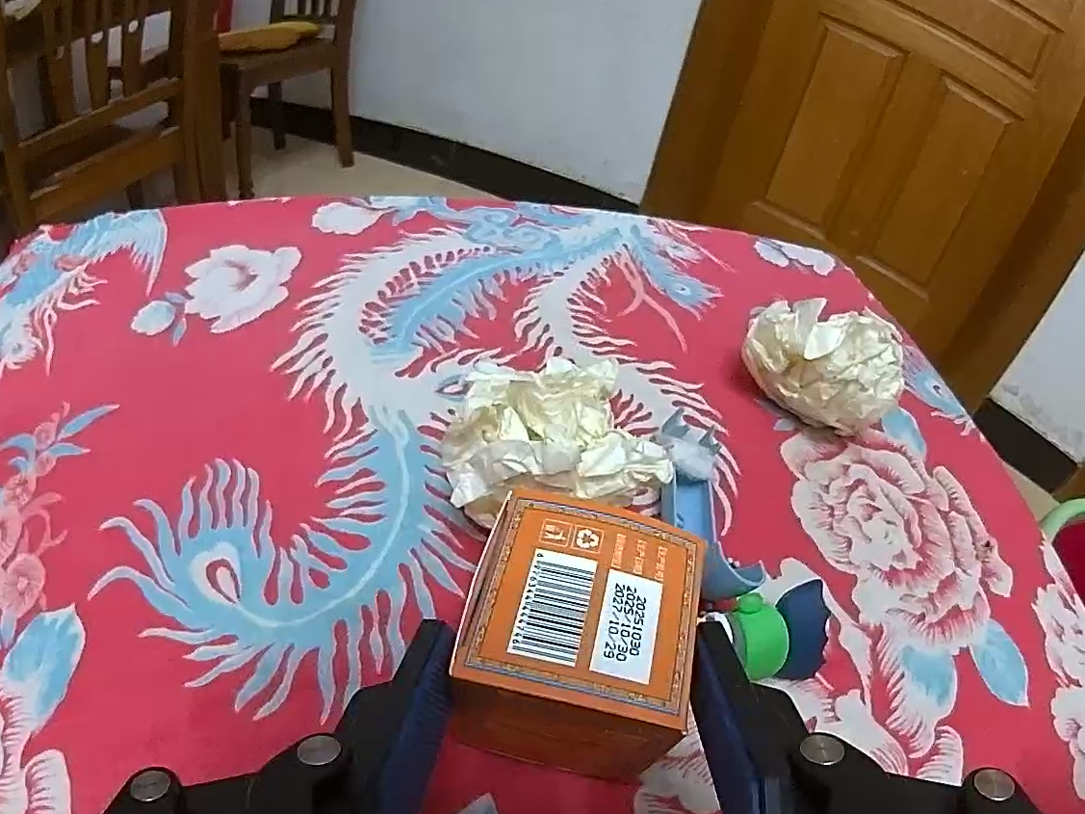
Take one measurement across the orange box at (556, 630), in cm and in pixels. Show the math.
Physical size ≈ 4.4 cm
Edges: (464, 610), (692, 660)
Size in pixels = √((692 − 464)² + (660 − 610)²) = 233 px
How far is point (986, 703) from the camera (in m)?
0.170
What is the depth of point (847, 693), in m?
0.165
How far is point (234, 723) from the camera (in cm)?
12.3
